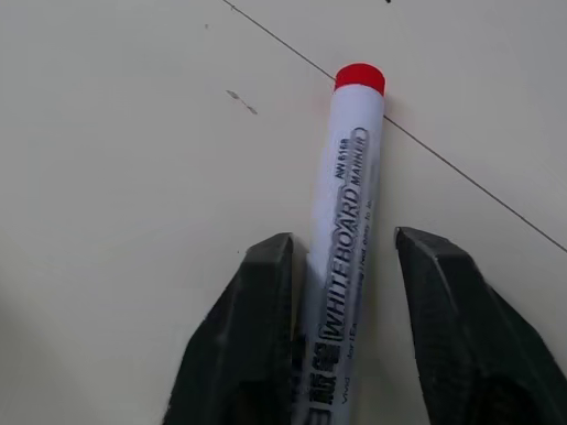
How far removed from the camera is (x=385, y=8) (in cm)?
14.5

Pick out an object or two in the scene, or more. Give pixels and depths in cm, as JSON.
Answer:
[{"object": "red marker", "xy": [345, 221], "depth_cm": 10.0}]

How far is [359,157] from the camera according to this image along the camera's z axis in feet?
0.344

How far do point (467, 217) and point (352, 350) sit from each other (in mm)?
52

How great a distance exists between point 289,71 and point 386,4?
0.045 meters

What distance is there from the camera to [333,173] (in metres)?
0.104

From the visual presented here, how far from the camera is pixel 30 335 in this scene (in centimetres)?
10.6

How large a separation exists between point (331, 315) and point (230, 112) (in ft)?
0.230

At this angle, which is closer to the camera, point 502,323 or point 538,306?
point 502,323

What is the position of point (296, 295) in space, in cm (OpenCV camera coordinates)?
(0.3, 1.9, 9.9)

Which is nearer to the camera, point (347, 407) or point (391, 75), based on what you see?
point (347, 407)

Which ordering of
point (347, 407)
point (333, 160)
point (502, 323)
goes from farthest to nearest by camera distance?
point (333, 160) → point (347, 407) → point (502, 323)

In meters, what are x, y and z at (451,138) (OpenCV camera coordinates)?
(0.050, -0.022, 0.124)

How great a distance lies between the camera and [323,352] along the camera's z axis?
0.087 meters

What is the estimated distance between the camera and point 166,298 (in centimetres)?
10.7

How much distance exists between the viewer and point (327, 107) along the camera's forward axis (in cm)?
13.0

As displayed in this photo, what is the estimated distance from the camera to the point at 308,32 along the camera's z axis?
142mm

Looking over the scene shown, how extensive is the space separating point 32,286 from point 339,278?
77 millimetres
